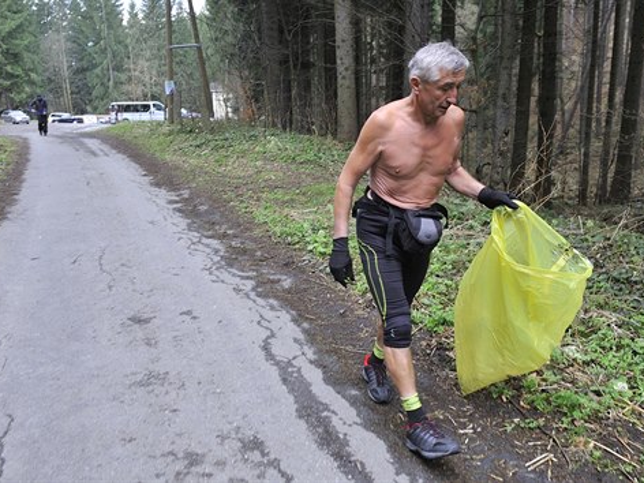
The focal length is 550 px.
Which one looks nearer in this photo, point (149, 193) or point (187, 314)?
point (187, 314)

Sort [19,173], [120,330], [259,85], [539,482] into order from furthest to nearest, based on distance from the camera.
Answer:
1. [259,85]
2. [19,173]
3. [120,330]
4. [539,482]

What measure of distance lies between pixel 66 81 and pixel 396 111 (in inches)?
2652

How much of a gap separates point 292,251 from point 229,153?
308 inches

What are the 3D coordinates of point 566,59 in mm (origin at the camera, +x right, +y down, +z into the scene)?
(9083, -6763, 20613)

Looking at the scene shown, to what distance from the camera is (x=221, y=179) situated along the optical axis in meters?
10.8

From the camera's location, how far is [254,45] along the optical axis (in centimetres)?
2007

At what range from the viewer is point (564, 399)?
3.11 m

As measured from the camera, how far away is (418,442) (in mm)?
2681

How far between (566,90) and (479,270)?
2204cm

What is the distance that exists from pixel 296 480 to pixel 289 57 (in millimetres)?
17326

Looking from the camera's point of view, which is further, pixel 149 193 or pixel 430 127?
pixel 149 193

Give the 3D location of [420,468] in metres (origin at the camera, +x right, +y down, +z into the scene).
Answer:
(0.47, 1.09, 2.65)

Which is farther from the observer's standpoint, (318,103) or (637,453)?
(318,103)

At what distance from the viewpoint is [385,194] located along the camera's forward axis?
9.63ft

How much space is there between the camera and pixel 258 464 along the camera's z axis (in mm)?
2679

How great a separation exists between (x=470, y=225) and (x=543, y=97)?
5.91 meters

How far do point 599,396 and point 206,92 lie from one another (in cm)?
1753

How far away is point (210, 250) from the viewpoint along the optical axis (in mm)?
6416

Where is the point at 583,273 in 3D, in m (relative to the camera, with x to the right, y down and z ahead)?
(1.31, 0.16, 2.79)

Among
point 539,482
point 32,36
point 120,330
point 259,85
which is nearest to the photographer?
point 539,482

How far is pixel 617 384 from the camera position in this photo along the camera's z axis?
10.7 feet

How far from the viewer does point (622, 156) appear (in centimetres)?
1156
